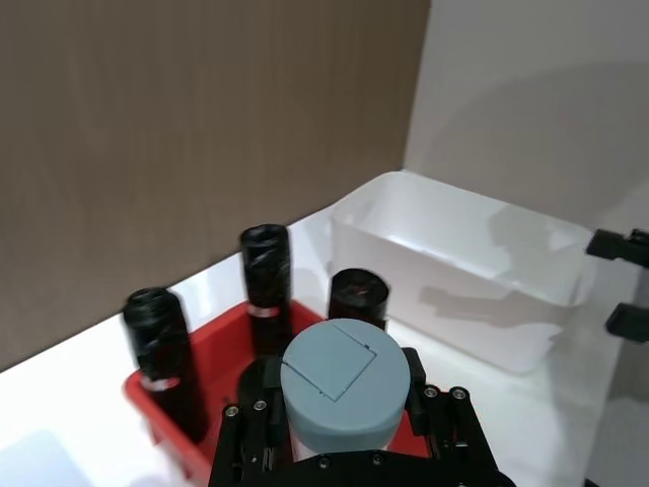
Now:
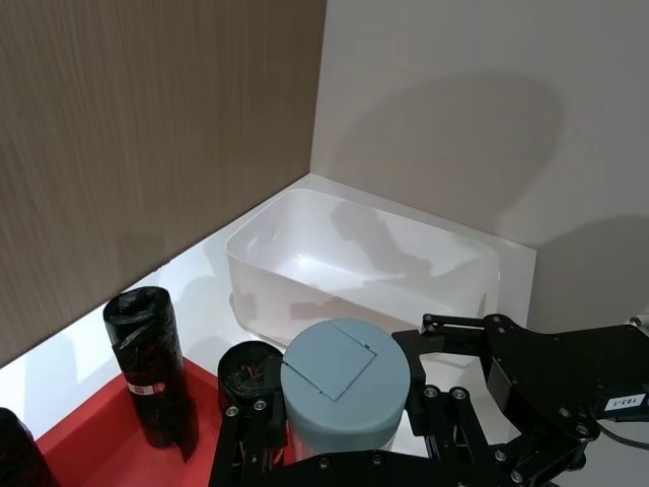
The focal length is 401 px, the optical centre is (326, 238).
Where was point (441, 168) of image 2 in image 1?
[538, 162]
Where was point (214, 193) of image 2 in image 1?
[317, 175]
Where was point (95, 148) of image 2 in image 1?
[230, 124]
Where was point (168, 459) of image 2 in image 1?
hidden
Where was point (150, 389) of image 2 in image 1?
[267, 311]
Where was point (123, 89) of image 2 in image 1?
[254, 76]
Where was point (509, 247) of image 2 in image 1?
hidden
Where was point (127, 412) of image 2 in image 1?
[245, 333]
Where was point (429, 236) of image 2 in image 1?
[522, 218]
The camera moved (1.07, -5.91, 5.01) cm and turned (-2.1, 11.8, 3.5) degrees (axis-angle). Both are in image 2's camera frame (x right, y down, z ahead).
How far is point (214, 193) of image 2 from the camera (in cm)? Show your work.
In image 1: (317, 175)
Lens distortion: small
With the camera's turn undone = (317, 175) rotated by (2.1, -11.8, -3.5) degrees = (228, 161)
Disparity in y = 161 - 193 = -32 px
Pixels from centre = 161 - 238 = -77 px
Depth = (focal length * move down - pixels from centre * move ahead) / disparity = (401 * (-5.91) - (-77) * 5.01) / (-32) = (-2369.91 - (-385.77)) / (-32) = -1984.14 / (-32) = 62.0 cm
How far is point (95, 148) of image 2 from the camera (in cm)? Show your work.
In image 1: (230, 124)
Lens distortion: small
With the camera's turn undone = (230, 124) rotated by (2.1, -11.8, -3.5) degrees = (127, 108)
Disparity in y = 108 - 148 = -40 px
Pixels from centre = 108 - 238 = -130 px
Depth = (focal length * move down - pixels from centre * move ahead) / disparity = (401 * (-5.91) - (-130) * 5.01) / (-40) = (-2369.91 - (-651.3)) / (-40) = -1718.61 / (-40) = 43.0 cm
